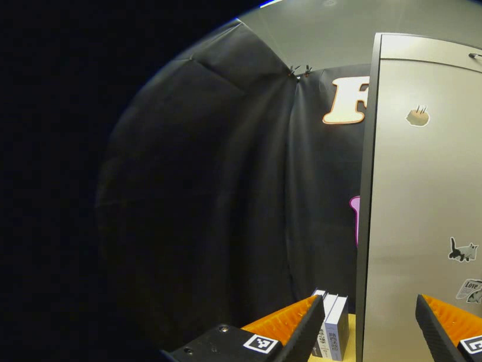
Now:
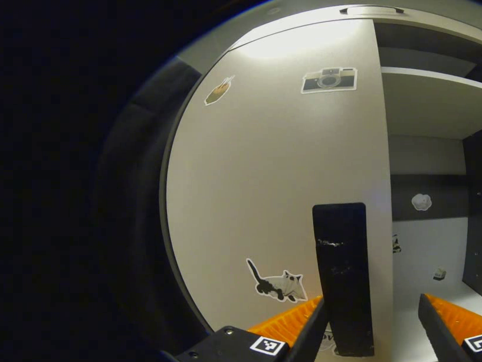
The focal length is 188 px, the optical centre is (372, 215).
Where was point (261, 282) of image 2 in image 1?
[454, 249]
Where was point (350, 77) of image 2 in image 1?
out of view
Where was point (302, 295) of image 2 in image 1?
[474, 254]
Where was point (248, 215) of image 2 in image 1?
[459, 212]
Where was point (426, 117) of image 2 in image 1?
out of view
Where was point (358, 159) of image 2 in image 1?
out of view
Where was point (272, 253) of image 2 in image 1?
[468, 232]
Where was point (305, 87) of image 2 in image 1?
out of view
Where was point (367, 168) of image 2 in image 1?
out of view
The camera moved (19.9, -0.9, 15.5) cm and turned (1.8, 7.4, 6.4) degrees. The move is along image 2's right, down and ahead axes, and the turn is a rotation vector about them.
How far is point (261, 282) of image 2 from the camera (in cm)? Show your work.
Match in image 1: (454, 249)
Lens distortion: too large to triangulate
Estimated depth ≈ 13.4 cm
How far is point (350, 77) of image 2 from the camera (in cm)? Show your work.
Match in image 1: out of view, so can't triangulate
Estimated depth ≈ 12.1 cm
